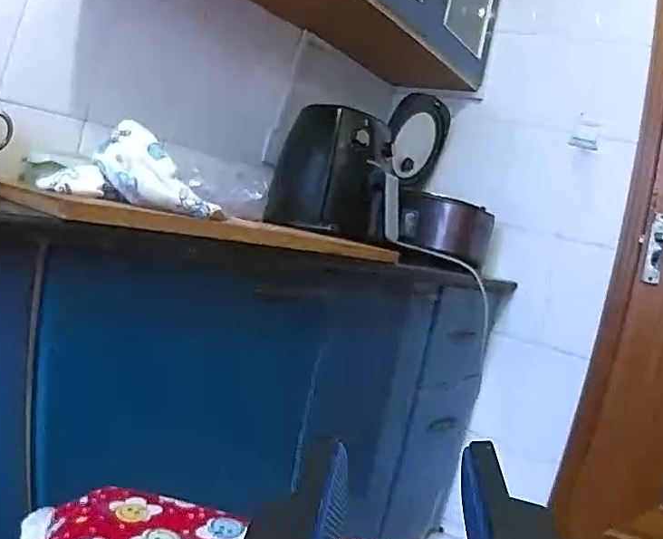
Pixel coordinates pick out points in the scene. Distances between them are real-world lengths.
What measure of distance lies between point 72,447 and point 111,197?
0.293 metres

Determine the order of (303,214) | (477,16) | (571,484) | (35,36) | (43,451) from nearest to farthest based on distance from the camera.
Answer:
1. (43,451)
2. (35,36)
3. (303,214)
4. (571,484)
5. (477,16)

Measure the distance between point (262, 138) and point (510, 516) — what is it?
1337mm

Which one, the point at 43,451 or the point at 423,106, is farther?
the point at 423,106

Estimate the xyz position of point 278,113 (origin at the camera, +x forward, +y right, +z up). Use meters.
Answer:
(1.375, -0.140, 0.392)

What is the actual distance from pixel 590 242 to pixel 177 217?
1.146m

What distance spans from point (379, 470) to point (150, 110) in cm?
90.0

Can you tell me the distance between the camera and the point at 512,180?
1499 mm

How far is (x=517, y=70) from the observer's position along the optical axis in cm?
150.6

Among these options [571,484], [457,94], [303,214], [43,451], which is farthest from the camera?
[457,94]

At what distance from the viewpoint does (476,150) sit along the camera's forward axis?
5.138 ft

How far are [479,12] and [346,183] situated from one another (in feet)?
2.476

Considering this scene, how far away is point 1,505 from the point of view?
1.569 feet

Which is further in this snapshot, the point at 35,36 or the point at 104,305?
the point at 35,36

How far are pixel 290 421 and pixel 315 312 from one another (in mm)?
176

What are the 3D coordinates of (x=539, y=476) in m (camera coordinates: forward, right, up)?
(1.381, 0.561, -0.568)

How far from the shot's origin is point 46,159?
0.852 metres

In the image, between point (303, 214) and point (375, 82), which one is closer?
point (303, 214)

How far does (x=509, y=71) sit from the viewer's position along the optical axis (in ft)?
4.992

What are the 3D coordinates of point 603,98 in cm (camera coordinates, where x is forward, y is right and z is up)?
(135.4, 72.8, 48.5)

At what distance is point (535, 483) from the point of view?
54.58 inches

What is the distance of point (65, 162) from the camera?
2.911ft

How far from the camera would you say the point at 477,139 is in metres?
1.568
